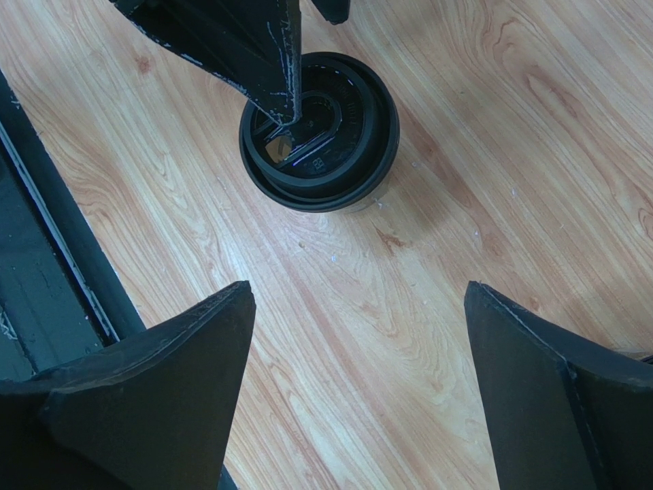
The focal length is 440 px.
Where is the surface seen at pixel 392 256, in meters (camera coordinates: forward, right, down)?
(0.326, 0.050, 0.008)

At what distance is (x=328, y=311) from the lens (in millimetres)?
334

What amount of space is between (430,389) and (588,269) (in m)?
0.14

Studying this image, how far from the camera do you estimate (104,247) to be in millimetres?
383

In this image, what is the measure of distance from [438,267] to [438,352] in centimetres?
6.2

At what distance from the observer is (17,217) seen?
0.40 m

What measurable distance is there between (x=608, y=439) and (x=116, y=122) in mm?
420

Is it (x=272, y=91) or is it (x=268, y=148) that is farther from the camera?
(x=268, y=148)

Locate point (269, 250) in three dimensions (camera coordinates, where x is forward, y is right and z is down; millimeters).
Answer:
(349, -44, 5)

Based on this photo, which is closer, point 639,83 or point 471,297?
point 471,297

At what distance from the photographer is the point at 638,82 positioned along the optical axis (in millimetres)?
294

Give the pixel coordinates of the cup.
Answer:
(323, 133)

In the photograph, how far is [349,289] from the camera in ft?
1.09

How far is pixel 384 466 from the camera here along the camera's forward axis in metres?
0.32

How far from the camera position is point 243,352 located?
0.14 metres

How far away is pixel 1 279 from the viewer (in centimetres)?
39.9

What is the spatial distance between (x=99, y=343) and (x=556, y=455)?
1.242 ft
